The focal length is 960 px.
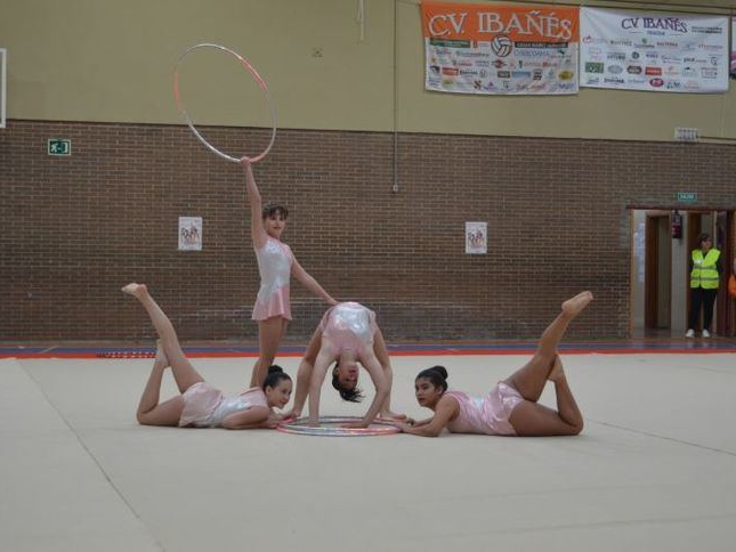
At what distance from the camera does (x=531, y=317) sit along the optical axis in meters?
17.4

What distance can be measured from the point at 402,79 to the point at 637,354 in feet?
20.3

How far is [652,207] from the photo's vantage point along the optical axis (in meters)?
18.0

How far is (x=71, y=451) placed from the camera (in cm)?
604

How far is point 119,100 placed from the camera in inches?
622

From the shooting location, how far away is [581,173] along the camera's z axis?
695 inches

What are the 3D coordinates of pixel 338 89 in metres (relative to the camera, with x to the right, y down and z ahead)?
(-0.51, -3.20, 16.54)

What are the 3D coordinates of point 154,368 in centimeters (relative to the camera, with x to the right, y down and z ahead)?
(-152, 66, 686)

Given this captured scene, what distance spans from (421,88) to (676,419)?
1033 centimetres

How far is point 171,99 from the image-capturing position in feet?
52.3

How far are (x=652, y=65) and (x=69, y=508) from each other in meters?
15.8

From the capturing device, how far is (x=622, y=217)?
17825mm

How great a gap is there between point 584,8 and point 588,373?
28.8 feet

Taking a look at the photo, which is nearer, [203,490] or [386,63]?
[203,490]

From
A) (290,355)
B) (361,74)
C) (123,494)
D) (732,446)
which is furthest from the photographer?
(361,74)

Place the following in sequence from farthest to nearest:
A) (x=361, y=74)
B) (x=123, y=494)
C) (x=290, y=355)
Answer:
1. (x=361, y=74)
2. (x=290, y=355)
3. (x=123, y=494)

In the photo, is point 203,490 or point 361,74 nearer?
point 203,490

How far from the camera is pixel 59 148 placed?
15634 mm

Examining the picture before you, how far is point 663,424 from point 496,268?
391 inches

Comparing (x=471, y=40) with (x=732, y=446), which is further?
(x=471, y=40)

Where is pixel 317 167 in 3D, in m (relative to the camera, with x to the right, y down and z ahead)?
(-0.86, -1.86, 16.49)

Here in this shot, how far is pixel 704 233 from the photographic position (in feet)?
64.3

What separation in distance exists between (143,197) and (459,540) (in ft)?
42.2
